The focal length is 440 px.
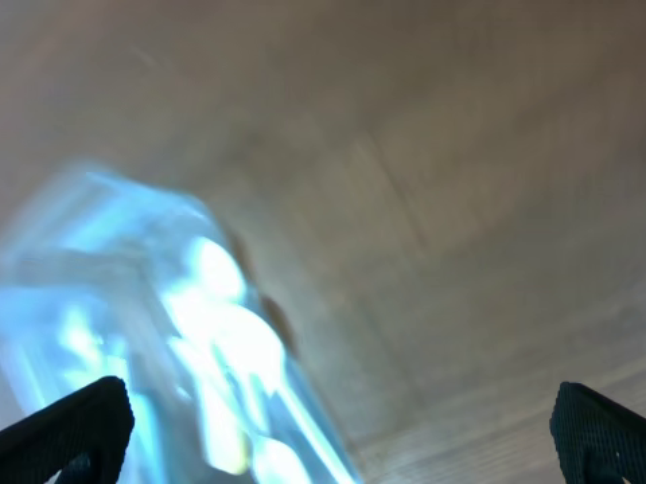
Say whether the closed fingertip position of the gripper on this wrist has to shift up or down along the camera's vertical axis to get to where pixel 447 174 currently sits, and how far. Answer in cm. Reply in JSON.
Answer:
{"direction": "up", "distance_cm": 8.1}

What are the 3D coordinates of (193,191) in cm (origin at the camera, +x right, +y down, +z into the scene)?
(-10.9, -4.3, 37.4)

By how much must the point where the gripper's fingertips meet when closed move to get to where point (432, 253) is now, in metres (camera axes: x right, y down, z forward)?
(0.073, -0.026, 0.209)

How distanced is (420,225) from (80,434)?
25.7cm

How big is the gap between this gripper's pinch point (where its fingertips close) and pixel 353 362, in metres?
0.239

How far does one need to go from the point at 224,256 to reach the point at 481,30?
0.254m

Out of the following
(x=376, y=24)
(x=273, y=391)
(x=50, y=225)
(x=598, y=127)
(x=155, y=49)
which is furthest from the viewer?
(x=50, y=225)

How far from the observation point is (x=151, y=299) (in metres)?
0.391

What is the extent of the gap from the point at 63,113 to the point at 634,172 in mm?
476

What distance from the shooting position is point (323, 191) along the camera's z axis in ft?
1.087

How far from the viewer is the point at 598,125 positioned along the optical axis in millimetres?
264

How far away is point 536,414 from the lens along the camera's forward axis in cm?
28.1

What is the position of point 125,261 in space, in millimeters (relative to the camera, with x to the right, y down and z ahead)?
(-177, 18, 398)

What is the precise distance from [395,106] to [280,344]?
200mm

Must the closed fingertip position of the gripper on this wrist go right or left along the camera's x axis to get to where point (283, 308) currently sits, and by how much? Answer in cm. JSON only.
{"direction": "left", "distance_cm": 3.5}

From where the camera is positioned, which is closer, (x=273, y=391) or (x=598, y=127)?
(x=598, y=127)

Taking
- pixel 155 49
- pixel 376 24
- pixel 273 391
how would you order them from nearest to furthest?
pixel 376 24 → pixel 273 391 → pixel 155 49

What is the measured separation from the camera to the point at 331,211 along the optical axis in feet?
1.081

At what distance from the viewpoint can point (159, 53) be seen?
15.06 inches

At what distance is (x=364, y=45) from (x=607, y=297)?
0.238 metres

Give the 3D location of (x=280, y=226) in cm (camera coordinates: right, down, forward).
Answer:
(-3.3, -1.2, 34.5)

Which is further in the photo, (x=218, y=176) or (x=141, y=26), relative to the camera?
(x=141, y=26)

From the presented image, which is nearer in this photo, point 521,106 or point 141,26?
point 521,106

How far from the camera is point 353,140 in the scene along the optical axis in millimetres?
322

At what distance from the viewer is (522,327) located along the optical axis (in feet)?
0.929

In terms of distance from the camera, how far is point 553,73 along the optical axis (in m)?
0.273

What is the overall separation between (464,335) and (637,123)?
171mm
